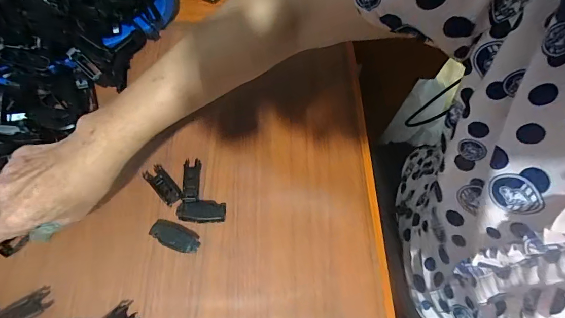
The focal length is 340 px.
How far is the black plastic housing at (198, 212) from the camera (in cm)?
34.6
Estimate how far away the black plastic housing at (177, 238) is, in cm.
33.4
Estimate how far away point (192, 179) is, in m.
0.360
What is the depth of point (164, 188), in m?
0.353
